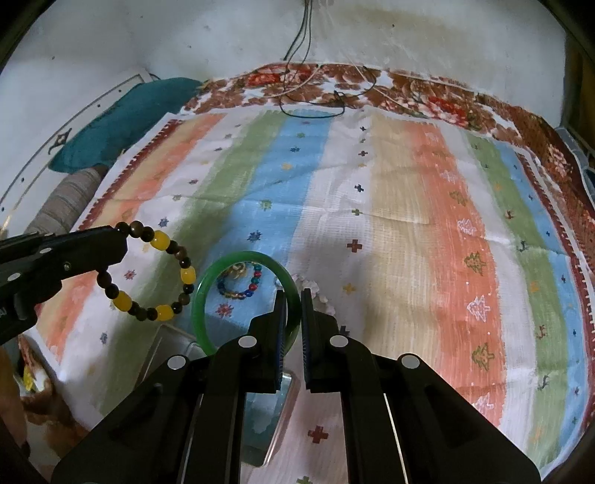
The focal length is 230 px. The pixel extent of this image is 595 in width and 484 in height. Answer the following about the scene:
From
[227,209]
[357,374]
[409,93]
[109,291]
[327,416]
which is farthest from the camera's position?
[409,93]

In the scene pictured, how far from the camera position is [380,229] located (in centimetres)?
30.5

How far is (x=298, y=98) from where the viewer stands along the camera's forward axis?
63.2 centimetres

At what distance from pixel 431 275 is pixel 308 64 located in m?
0.876

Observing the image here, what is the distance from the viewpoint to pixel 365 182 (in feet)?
1.200

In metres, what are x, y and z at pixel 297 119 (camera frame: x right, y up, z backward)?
(0.001, 0.325, -0.539)

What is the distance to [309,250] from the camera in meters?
0.301

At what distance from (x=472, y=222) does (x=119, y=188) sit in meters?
0.802

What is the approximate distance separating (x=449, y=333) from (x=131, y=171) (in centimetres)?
79.1

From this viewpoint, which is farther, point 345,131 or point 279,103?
point 279,103

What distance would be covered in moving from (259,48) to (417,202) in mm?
884

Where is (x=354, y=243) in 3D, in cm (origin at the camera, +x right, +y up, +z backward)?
(7.7, 0.0, -29.7)

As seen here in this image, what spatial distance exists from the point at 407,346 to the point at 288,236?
0.210 meters

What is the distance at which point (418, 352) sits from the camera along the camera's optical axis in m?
0.206

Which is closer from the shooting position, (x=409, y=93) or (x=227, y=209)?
(x=227, y=209)

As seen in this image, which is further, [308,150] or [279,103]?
[279,103]

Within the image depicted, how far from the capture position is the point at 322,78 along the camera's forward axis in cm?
68.0

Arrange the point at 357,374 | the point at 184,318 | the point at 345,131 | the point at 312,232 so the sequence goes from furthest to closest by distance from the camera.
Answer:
the point at 345,131
the point at 312,232
the point at 184,318
the point at 357,374

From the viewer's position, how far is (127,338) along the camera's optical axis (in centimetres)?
23.3

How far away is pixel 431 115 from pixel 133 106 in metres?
1.048

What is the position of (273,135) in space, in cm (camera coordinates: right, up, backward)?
(-5.6, 25.4, -49.8)

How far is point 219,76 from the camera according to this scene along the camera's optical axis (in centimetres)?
80.0

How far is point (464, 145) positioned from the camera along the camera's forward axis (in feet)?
1.434
